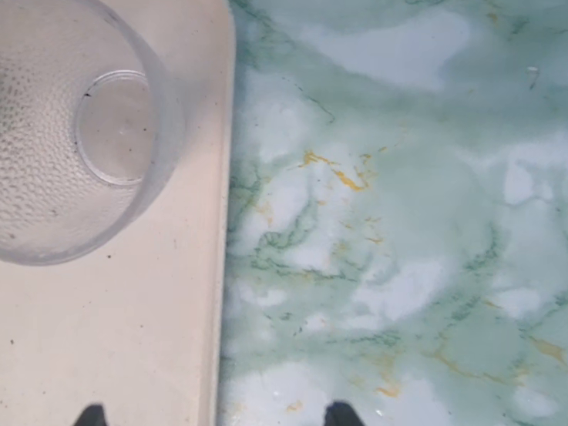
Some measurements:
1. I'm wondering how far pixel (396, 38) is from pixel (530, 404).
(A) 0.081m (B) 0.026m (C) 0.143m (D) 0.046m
C
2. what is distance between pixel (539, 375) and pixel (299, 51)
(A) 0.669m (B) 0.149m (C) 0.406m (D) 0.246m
B
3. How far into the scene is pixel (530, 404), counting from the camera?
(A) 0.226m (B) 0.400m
A
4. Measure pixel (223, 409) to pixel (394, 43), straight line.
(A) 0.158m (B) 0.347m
A
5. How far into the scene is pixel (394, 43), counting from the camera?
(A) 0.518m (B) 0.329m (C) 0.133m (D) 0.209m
D
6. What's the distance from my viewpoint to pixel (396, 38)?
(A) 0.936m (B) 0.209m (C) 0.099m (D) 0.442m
B
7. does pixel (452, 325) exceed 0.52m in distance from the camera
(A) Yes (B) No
B
